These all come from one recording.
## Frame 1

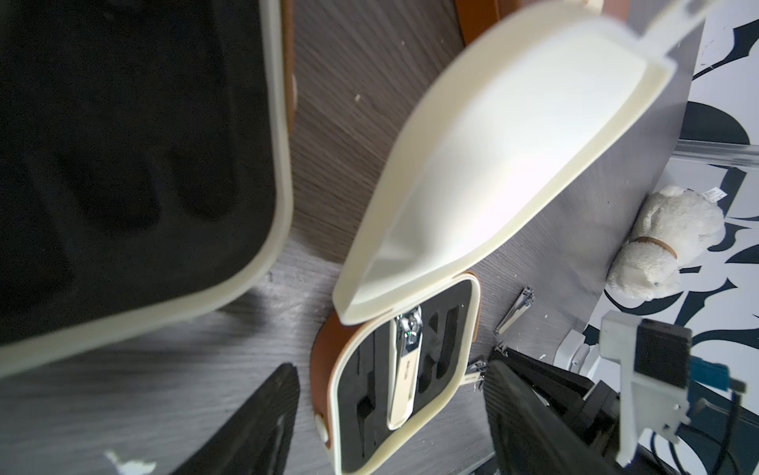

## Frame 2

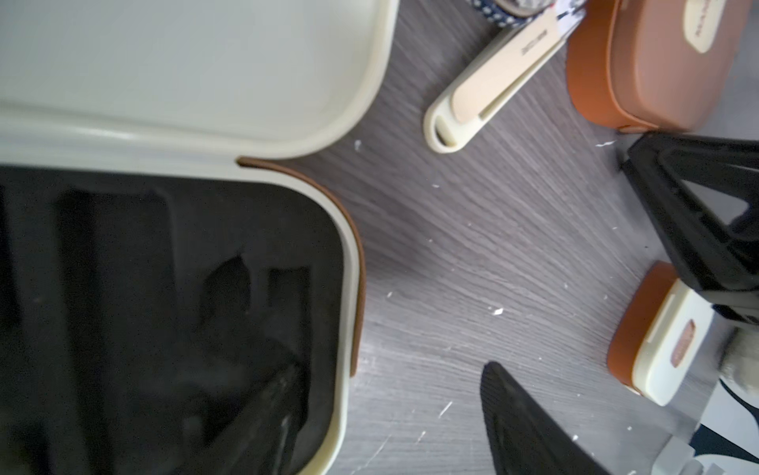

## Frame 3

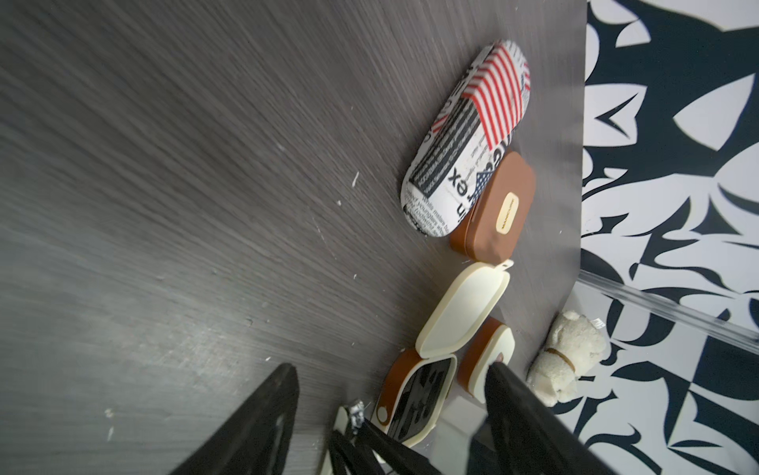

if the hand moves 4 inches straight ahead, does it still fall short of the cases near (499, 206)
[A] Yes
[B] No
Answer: A
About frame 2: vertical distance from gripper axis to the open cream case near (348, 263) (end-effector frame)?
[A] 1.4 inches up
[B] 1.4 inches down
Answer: A
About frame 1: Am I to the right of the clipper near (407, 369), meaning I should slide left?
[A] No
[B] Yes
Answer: A
